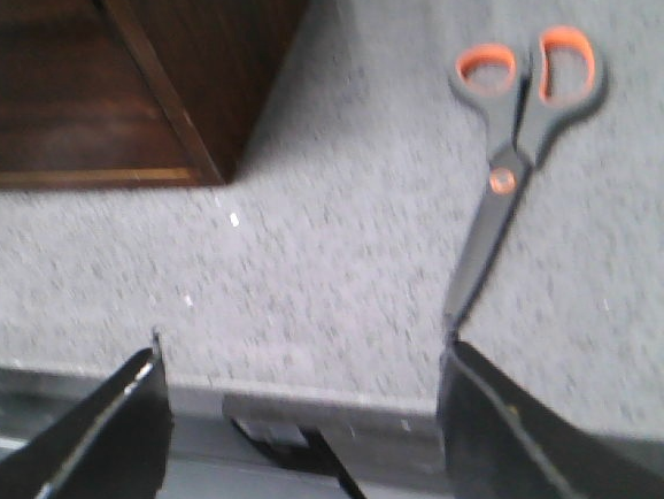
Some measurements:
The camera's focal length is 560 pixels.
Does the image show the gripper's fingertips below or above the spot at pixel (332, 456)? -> The gripper's fingertips appear above the spot at pixel (332, 456) in the image.
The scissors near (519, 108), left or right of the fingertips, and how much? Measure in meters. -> 0.112 m to the right, more or less.
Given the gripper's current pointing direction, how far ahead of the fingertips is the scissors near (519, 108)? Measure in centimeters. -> 18.9 cm.
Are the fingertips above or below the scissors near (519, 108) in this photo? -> In the photo, the fingertips are below the scissors near (519, 108).
